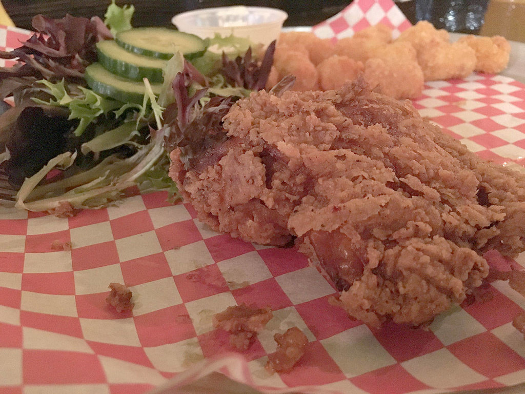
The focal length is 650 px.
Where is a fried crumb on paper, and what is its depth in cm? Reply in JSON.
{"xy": [242, 323], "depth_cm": 21.8}
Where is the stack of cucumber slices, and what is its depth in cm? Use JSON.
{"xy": [138, 61], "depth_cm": 31.2}
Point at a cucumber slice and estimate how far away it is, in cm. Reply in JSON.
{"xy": [161, 42], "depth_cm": 32.9}
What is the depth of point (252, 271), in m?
0.24
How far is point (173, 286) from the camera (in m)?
0.24
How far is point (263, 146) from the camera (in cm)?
23.4
